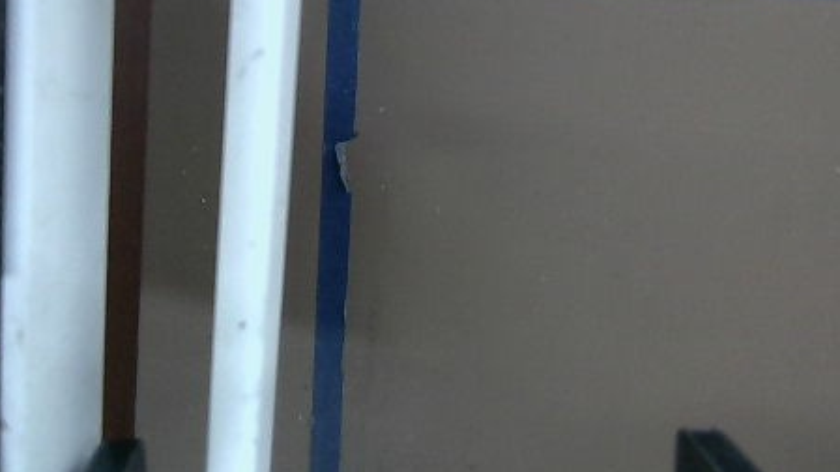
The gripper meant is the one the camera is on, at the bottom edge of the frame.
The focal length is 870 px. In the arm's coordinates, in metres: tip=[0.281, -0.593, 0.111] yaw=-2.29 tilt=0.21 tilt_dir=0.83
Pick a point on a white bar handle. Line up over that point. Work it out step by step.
White bar handle: at (251, 154)
Going straight down, the gripper lands at: (451, 294)
Error right in the image: about -0.012 m
Error up in the image: about 0.061 m
Image right, in the arm's axes = (cos(yaw), sin(yaw)) = (cos(-2.29), sin(-2.29)) = (-0.659, -0.752)
Image up, in the arm's axes = (-sin(yaw), cos(yaw)) = (0.752, -0.659)
Move = error right * image right + error up * image up = -0.012 * (-0.659, -0.752) + 0.061 * (0.752, -0.659) = (0.054, -0.031) m
Target = tip + move = (0.281, -0.593) + (0.054, -0.031) = (0.335, -0.624) m
Length of the move = sqrt(0.054^2 + (-0.031)^2) = 0.062 m
Already lined up (within 0.02 m)? 0.062 >= 0.02, so no
